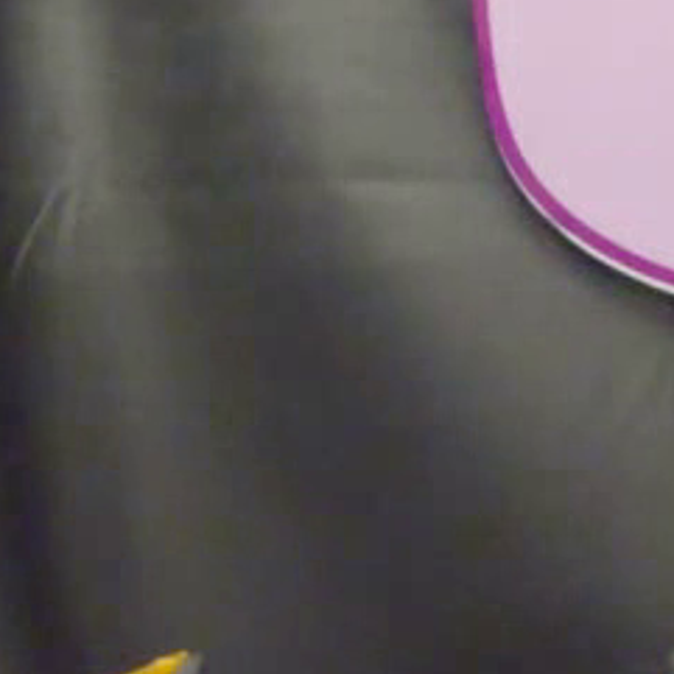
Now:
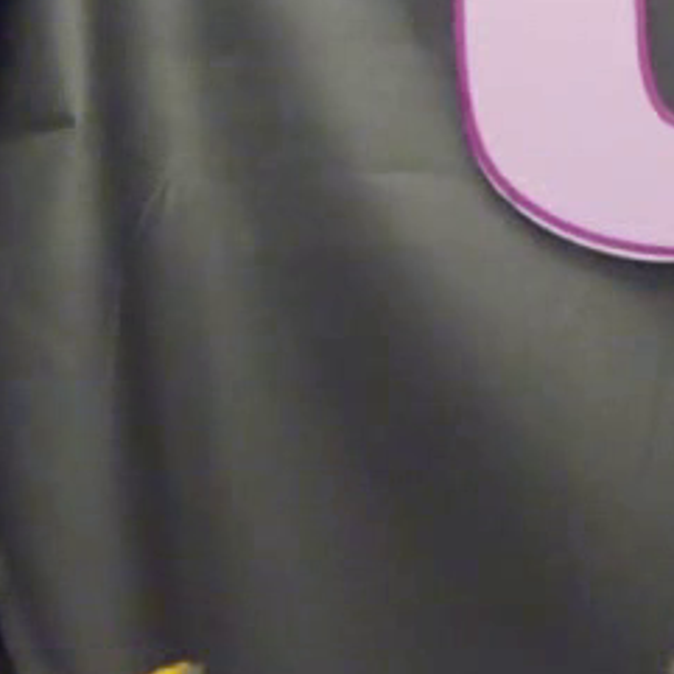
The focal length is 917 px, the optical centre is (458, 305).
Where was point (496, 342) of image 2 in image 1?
[540, 327]
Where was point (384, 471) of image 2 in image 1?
[412, 471]
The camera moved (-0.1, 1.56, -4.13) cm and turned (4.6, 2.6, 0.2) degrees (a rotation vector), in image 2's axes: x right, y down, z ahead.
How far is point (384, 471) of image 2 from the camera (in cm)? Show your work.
In image 1: (412, 471)
Lens distortion: too large to triangulate
Depth by eye ≈ 32.6 cm
